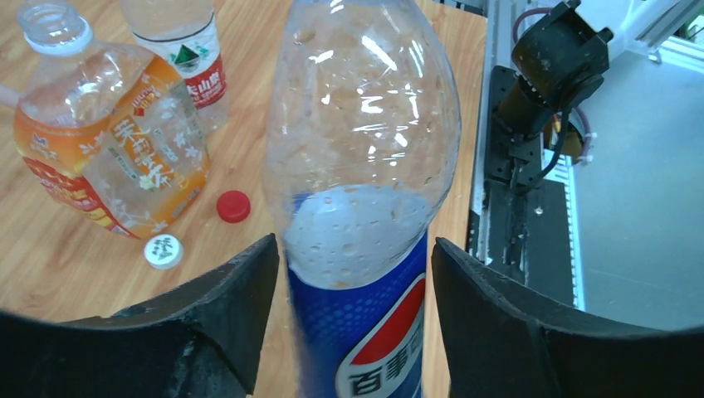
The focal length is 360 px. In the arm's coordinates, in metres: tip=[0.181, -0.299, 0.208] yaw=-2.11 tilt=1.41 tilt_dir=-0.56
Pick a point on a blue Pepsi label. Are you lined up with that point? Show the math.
Blue Pepsi label: pixel (360, 322)
Spot straight below the gripper: (328, 329)
Gap right in the image ≈ -0.002 m
Gap up in the image ≈ -0.038 m
Image right, in the arm's axes = (cos(yaw), sin(yaw)) = (cos(-2.11), sin(-2.11)) = (-0.513, -0.858)
Image up, in the arm's axes = (-sin(yaw), cos(yaw)) = (0.858, -0.513)
Move = gap right × image right + gap up × image up = -0.002 × (-0.513, -0.858) + (-0.038) × (0.858, -0.513) = (-0.032, 0.021) m
New position = tip + move = (0.181, -0.299) + (-0.032, 0.021) = (0.149, -0.278) m
Length of the move = √((-0.032)² + 0.021²) = 0.038 m
Lined up (within 0.02 m)? 0.038 ≥ 0.02, so no
